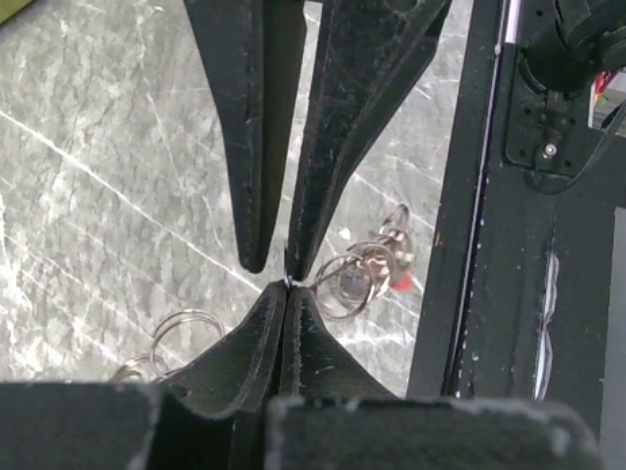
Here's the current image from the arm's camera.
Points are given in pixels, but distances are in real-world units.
As the crow flies, point (x=480, y=261) to point (x=536, y=284) is 49 millimetres.
The range from the camera to point (x=406, y=372) is 416 millimetres.
Point (x=60, y=269) lies at roughly 418 millimetres from the camera.
Out of point (x=206, y=368) and point (x=480, y=261), the one further from the camera is point (x=480, y=261).
The distance between the lens and point (x=138, y=200) is 433 millimetres.
From the viewpoint of this photo, point (x=536, y=284) is 434 millimetres away.
